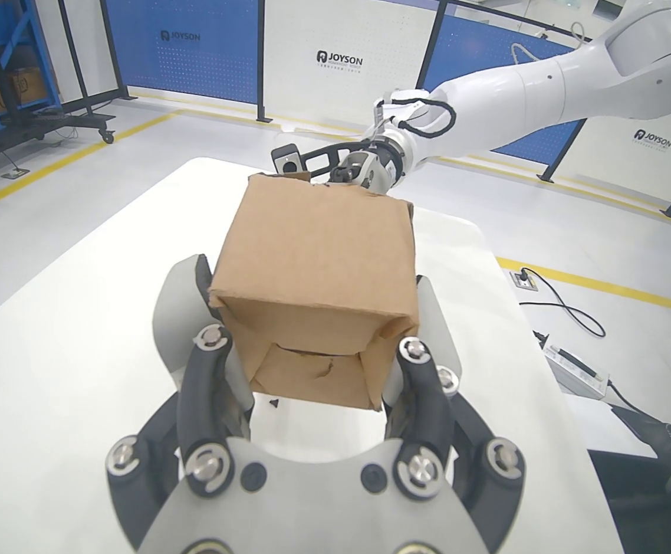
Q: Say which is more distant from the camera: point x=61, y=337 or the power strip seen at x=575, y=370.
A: the power strip seen at x=575, y=370
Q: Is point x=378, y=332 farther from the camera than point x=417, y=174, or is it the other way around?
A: point x=417, y=174
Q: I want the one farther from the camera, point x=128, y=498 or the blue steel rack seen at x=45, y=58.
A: the blue steel rack seen at x=45, y=58
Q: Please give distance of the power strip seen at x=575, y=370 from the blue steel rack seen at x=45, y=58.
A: 376.2 centimeters
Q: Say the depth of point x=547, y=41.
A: 218.8 centimeters
